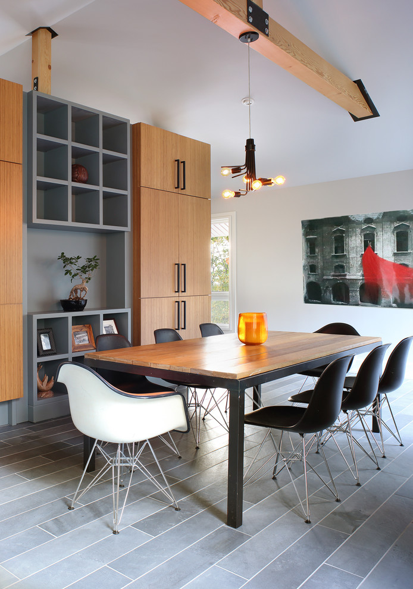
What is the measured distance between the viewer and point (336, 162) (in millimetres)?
6195

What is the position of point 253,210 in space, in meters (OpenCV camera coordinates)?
(0.74, -1.33, 7.55)

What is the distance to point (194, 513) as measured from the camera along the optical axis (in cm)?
236

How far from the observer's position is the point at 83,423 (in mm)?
2330

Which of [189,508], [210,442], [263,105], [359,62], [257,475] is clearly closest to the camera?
[189,508]

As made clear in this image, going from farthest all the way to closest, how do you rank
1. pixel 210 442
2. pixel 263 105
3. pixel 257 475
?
pixel 263 105 > pixel 210 442 > pixel 257 475

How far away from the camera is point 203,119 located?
5.72m

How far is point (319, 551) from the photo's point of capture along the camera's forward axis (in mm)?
2041

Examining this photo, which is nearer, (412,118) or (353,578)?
(353,578)

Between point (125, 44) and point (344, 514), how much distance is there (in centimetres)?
429

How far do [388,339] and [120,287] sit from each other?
3.51 metres

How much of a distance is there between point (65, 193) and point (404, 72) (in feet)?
11.0

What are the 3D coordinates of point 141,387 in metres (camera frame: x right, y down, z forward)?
(-0.45, 0.64, 3.25)

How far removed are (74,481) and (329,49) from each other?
412cm

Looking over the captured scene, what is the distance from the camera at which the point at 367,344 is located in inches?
135

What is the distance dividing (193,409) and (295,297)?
121 inches

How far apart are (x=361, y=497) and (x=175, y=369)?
4.08ft

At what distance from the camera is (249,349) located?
307 cm

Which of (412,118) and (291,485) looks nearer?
(291,485)

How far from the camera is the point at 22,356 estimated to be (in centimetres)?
390

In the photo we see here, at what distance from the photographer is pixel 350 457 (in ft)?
10.4

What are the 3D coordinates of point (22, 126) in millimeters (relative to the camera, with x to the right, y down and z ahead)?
(-1512, -1385, 3918)

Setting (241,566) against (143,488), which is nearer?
(241,566)
